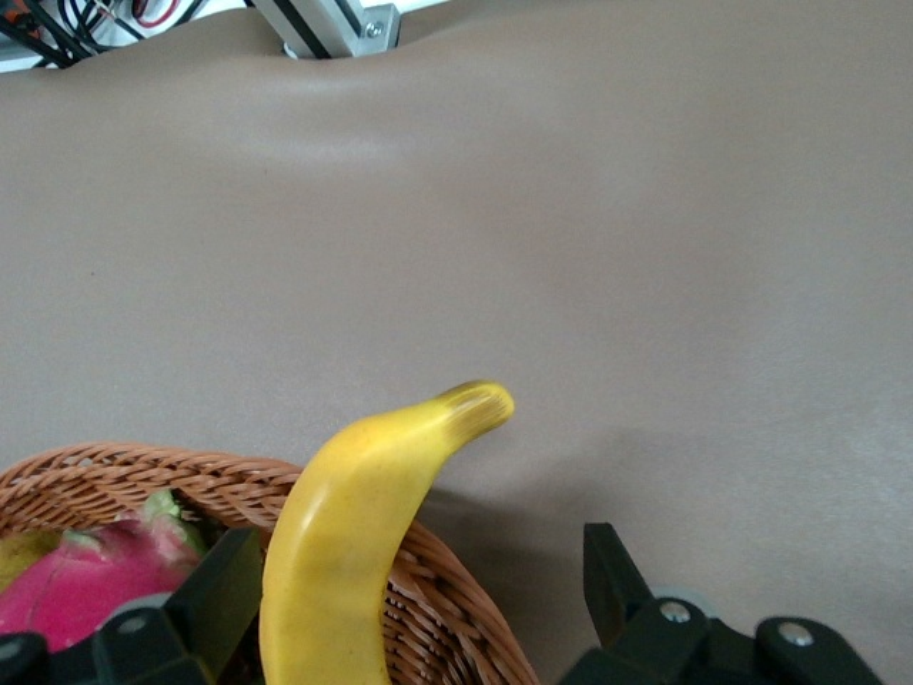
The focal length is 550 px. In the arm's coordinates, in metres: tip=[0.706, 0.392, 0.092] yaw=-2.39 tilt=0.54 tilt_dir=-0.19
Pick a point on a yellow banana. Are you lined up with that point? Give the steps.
Yellow banana: at (353, 503)
Spot straight below the gripper: (451, 542)
Gap right in the image ~ -0.015 m
Gap up in the image ~ 0.012 m
Image right, in the arm's axes = (cos(yaw), sin(yaw)) = (cos(-2.39), sin(-2.39)) = (-0.731, -0.683)
Image up, in the arm's axes = (-sin(yaw), cos(yaw)) = (0.683, -0.731)
Move = gap right * image right + gap up * image up = -0.015 * (-0.731, -0.683) + 0.012 * (0.683, -0.731) = (0.019, 0.001) m
New position = tip + move = (0.706, 0.392) + (0.019, 0.001) = (0.725, 0.393) m
Length of the move = sqrt(0.019**2 + 0.001**2) = 0.019 m
Lined up (within 0.02 m)? 0.019 < 0.02, so yes
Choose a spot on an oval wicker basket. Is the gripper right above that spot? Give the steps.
Oval wicker basket: at (461, 624)
Spot straight below the gripper: (451, 542)
Gap right in the image ~ 0.004 m
Gap up in the image ~ -0.025 m
Image right, in the arm's axes = (cos(yaw), sin(yaw)) = (cos(-2.39), sin(-2.39)) = (-0.731, -0.683)
Image up, in the arm's axes = (-sin(yaw), cos(yaw)) = (0.683, -0.731)
Move = gap right * image right + gap up * image up = 0.004 * (-0.731, -0.683) + (-0.025) * (0.683, -0.731) = (-0.020, 0.016) m
New position = tip + move = (0.706, 0.392) + (-0.020, 0.016) = (0.686, 0.408) m
Length of the move = sqrt((-0.020)**2 + 0.016**2) = 0.026 m
Lined up (within 0.02 m)? 0.026 >= 0.02, so no
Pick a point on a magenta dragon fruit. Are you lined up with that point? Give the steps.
Magenta dragon fruit: at (140, 555)
Spot straight below the gripper: (451, 542)
Gap right in the image ~ -0.119 m
Gap up in the image ~ -0.005 m
Image right, in the arm's axes = (cos(yaw), sin(yaw)) = (cos(-2.39), sin(-2.39)) = (-0.731, -0.683)
Image up, in the arm's axes = (-sin(yaw), cos(yaw)) = (0.683, -0.731)
Move = gap right * image right + gap up * image up = -0.119 * (-0.731, -0.683) + (-0.005) * (0.683, -0.731) = (0.084, 0.085) m
New position = tip + move = (0.706, 0.392) + (0.084, 0.085) = (0.790, 0.477) m
Length of the move = sqrt(0.084**2 + 0.085**2) = 0.120 m
Lined up (within 0.02 m)? 0.120 >= 0.02, so no
